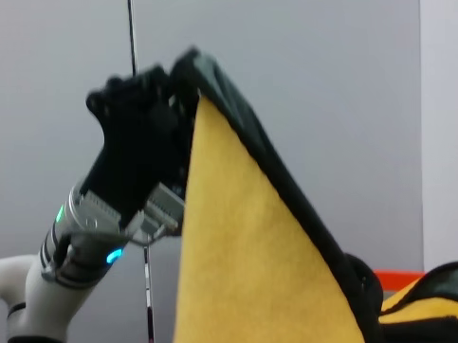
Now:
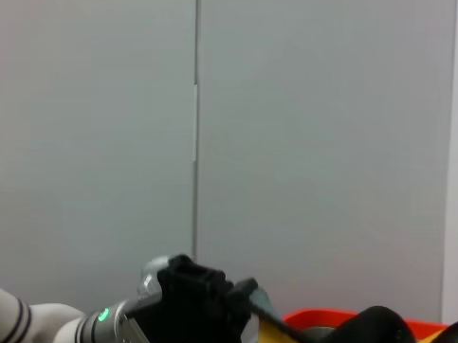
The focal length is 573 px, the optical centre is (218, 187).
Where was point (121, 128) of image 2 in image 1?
[46, 83]
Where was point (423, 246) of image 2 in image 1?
[397, 192]
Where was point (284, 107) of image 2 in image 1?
[231, 48]
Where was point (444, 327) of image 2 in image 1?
[421, 274]
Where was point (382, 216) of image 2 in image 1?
[349, 162]
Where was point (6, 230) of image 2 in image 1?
out of view
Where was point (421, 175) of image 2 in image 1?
[389, 114]
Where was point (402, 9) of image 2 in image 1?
out of view
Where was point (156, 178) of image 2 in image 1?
[92, 137]
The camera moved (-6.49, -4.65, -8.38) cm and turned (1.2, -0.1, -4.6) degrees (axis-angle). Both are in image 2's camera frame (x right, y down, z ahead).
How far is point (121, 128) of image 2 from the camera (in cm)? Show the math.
Same point in image 1: (46, 83)
Lens distortion: small
With the camera's turn undone = (46, 83) rotated by (-1.2, 0.1, 4.6) degrees = (56, 82)
Parallax in x = 56 - 121 = -65 px
Pixels from centre = 56 - 218 = -162 px
Depth = (focal length × move right - pixels from centre × move ahead) / parallax = (573 × (-6.49) - (-162) × (-8.38)) / (-65) = (-3718.77 - 1357.56) / (-65) = -5076.33 / (-65) = 78.1 cm
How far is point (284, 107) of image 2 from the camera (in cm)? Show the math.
Same point in image 1: (231, 48)
Lens distortion: small
With the camera's turn undone = (231, 48) rotated by (-1.2, 0.1, 4.6) degrees = (243, 62)
Parallax in y = 62 - 107 = -45 px
Pixels from centre = 62 - 187 = -125 px
Depth = (focal length × move down - pixels from centre × move ahead) / parallax = (573 × (-4.65) - (-125) × (-8.38)) / (-45) = (-2664.45 - 1047.5) / (-45) = -3711.95 / (-45) = 82.5 cm
